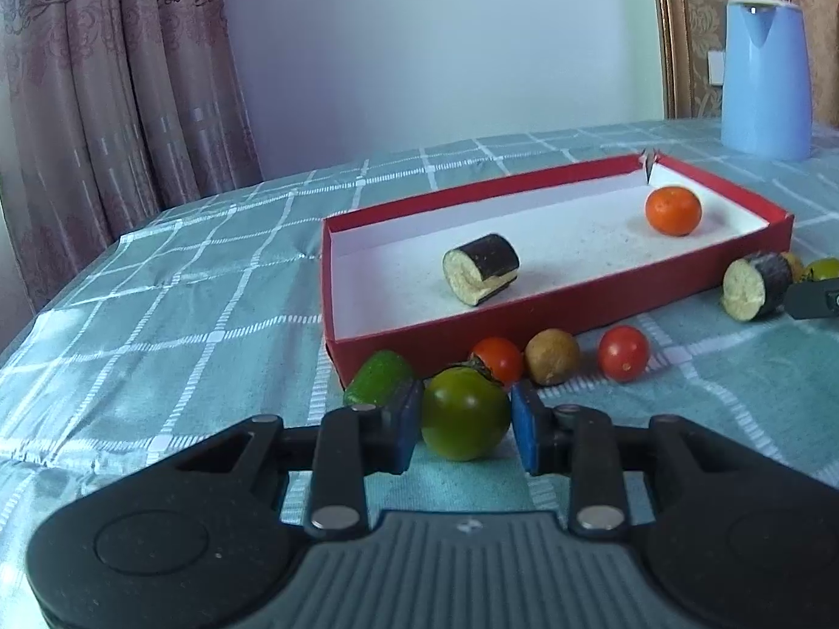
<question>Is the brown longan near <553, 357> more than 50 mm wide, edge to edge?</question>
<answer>no</answer>
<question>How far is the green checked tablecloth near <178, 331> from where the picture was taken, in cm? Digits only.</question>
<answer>28.9</answer>
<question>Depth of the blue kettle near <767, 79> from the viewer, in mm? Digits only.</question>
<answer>479</answer>
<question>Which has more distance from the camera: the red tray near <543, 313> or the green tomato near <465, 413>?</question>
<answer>red tray</answer>
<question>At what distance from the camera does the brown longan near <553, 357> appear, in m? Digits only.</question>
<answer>0.200</answer>
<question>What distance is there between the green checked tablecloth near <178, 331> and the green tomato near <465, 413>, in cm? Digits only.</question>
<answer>26.0</answer>
